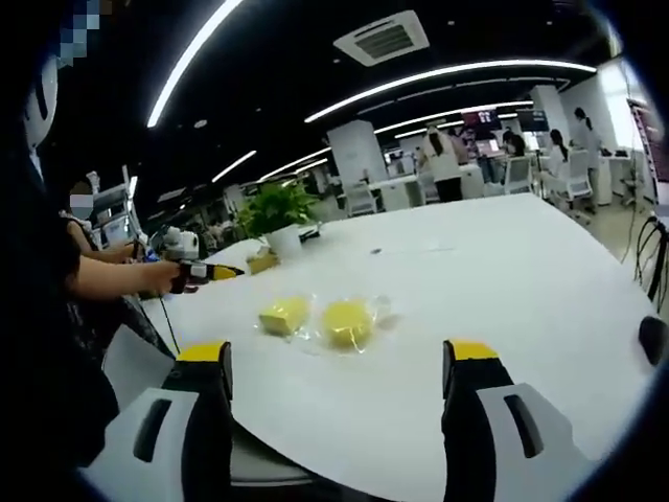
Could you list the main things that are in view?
White table, yellow items in clear plastic, potted plant, gripper jaws, people, chairs, ceiling lights

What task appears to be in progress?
Possibly handling plastic-wrapped yellow items with grippers

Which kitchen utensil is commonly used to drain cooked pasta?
A colander

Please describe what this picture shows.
A wide-angle view of an office shows a white table bearing yellow items in clear plastic and a potted plant, with gripper jaws in the foreground and several people around the room.

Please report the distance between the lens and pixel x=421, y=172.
About 287.8 cm from the camera.

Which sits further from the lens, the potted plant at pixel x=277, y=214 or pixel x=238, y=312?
Looks like the potted plant at pixel x=277, y=214.

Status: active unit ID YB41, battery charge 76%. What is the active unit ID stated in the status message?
YB41

